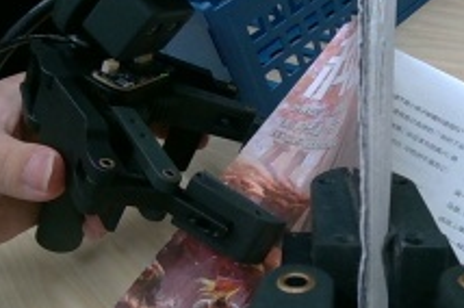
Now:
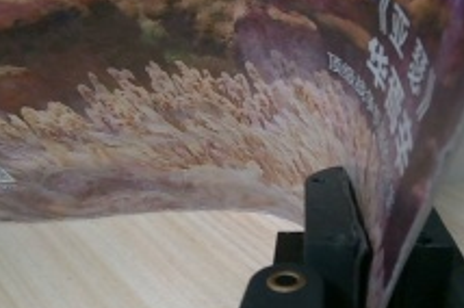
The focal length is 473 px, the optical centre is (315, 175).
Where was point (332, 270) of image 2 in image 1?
on the gripper
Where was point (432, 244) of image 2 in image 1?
on the gripper
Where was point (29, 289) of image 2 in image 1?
out of view
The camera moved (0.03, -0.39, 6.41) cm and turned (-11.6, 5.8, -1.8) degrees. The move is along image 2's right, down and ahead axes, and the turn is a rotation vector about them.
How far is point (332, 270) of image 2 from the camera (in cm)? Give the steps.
Same point in image 1: it moves with the camera, so can't triangulate
Depth ~ 7.6 cm
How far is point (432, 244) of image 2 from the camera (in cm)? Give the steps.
Same point in image 1: it moves with the camera, so can't triangulate
Depth ~ 7.6 cm
